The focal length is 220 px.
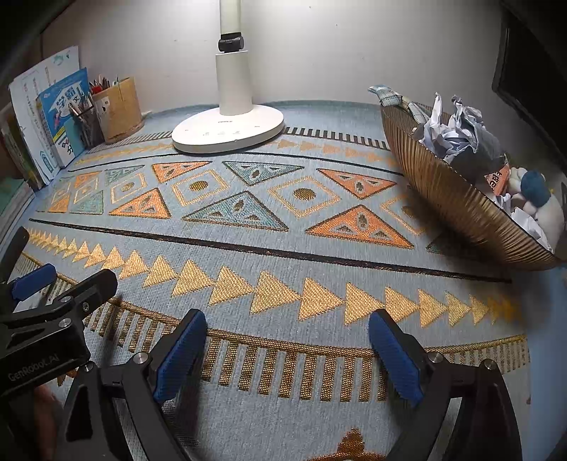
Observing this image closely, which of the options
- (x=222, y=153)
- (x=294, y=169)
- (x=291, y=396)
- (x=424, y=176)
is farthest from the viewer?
(x=222, y=153)

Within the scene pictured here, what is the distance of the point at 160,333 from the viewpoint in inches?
4.28

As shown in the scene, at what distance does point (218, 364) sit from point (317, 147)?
0.239 m

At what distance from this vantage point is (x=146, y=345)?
103 millimetres

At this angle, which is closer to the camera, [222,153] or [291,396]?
[291,396]

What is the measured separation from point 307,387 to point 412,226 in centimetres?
15.0

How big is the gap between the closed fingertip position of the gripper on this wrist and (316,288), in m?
0.022

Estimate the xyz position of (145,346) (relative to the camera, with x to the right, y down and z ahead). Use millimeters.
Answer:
(-85, 57, 103)

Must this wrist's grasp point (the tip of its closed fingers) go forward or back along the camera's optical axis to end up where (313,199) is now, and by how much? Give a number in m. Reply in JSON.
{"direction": "forward", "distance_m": 0.050}

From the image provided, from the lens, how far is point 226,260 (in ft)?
0.464

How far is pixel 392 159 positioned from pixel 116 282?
0.998 ft

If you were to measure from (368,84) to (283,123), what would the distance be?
16.1 centimetres

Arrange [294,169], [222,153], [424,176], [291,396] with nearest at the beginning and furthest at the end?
[291,396], [424,176], [294,169], [222,153]

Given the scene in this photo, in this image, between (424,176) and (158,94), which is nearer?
(424,176)

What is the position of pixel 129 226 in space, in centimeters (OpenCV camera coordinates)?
(-14.1, -2.3, 16.0)

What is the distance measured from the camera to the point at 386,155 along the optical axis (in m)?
0.239

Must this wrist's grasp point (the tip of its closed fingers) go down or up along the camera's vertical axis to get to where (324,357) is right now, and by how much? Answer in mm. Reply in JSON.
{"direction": "down", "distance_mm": 20}

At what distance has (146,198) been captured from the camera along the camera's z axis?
0.182 meters

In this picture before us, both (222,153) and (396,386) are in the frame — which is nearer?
(396,386)

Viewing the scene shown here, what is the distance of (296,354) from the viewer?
0.352 ft

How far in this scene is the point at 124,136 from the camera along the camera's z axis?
0.291 metres

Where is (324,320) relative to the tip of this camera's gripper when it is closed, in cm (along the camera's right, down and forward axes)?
(2.1, 0.3, -1.1)

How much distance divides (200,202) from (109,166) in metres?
0.222

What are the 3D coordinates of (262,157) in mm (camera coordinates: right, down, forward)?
(-25, -102, 219)

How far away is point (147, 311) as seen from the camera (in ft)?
0.381

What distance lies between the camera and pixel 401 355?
71mm

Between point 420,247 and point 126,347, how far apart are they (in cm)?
22.3
